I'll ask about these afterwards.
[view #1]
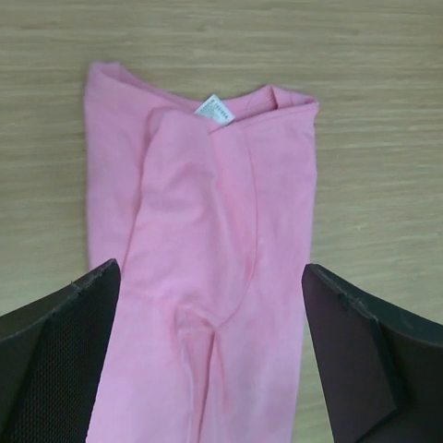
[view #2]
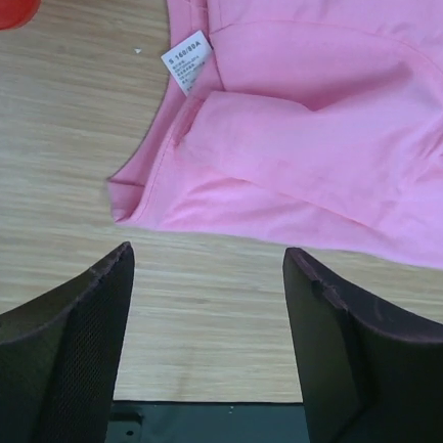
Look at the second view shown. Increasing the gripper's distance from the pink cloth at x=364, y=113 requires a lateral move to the left.
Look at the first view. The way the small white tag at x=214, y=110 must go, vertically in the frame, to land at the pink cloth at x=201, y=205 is down.
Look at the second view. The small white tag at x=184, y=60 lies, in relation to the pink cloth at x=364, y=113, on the left side of it in the image.
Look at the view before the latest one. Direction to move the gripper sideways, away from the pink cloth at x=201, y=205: right.
